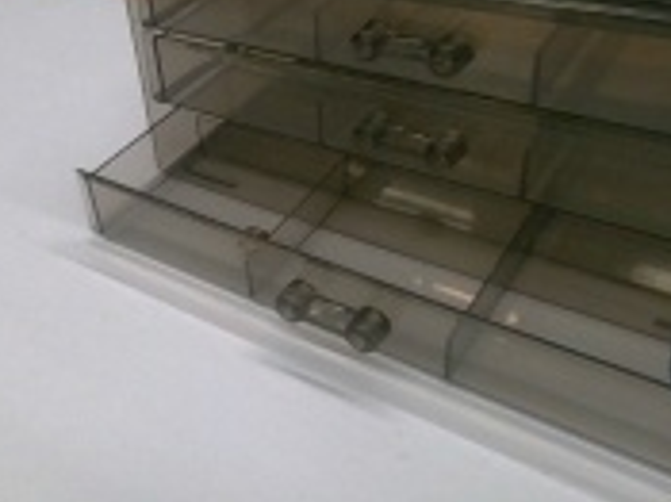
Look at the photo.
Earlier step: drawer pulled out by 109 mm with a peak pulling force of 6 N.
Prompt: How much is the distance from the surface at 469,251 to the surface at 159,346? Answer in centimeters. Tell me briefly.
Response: 11.0 cm or so.

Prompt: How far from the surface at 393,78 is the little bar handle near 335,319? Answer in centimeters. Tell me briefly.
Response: 7.7 cm

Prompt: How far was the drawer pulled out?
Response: The drawer was pulled out by 109 mm.

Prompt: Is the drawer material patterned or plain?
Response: It is plain, see-through smoky plastic with no printed pattern.

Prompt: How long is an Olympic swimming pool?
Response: An Olympic swimming pool is 50 metres long.

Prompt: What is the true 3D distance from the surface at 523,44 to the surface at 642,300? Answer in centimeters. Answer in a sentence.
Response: I get 9.4 cm.

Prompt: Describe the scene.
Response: A smoky, see-through plastic drawer unit stands on a pale surface. Its bottom drawer is pulled out, showing divided compartments, while the drawers above it are shut. Dumbbell-shaped handles are on the drawer fronts.

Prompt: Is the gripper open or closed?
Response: Can't tell, no gripper visible

